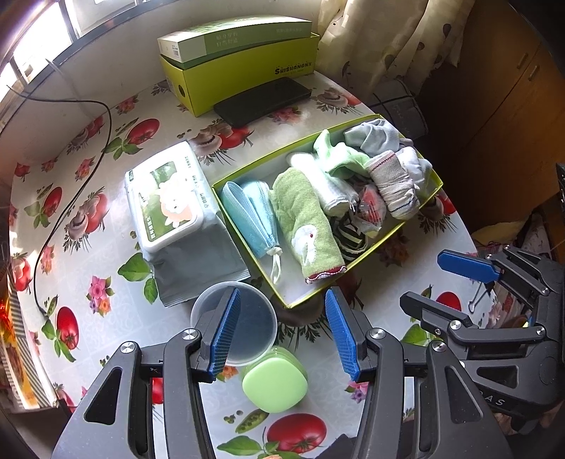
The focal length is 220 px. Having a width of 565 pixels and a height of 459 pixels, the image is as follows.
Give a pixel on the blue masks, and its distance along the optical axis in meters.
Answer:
[251,212], 0.219 meters

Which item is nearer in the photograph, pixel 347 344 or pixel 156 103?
pixel 347 344

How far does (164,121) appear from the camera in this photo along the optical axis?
0.994 feet

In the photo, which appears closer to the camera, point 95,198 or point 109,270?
point 109,270

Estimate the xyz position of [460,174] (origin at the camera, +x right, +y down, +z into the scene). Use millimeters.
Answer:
(791, -273, 683)

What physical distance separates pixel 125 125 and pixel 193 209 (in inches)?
12.70

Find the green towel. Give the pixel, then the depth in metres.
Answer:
(305, 226), 0.195 metres

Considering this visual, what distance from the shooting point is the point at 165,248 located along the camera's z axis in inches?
6.71

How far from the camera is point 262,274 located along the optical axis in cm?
19.6

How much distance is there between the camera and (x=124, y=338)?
0.634 feet

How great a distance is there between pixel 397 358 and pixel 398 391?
16 mm

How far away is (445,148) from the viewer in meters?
0.691

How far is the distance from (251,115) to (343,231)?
227 mm

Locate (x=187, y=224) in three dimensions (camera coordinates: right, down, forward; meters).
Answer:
(-0.080, -0.011, 0.173)

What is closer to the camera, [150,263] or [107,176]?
[150,263]

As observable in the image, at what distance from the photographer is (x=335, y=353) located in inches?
8.14

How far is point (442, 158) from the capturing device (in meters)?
0.741

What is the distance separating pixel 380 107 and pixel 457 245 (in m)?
0.505

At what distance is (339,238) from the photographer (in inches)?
8.94
